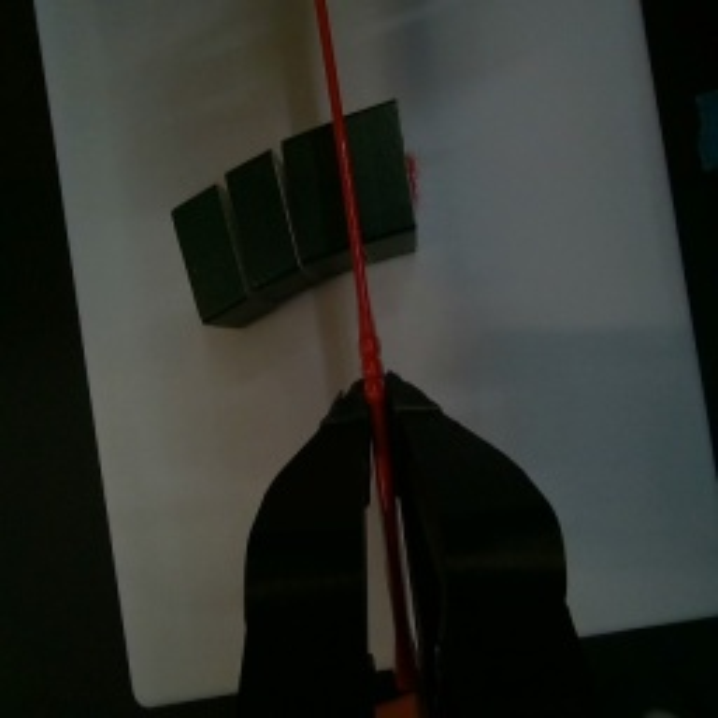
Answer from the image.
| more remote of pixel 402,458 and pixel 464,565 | pixel 402,458 |
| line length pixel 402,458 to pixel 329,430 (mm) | 18 |
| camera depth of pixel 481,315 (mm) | 193 |
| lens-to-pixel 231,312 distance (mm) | 176 |
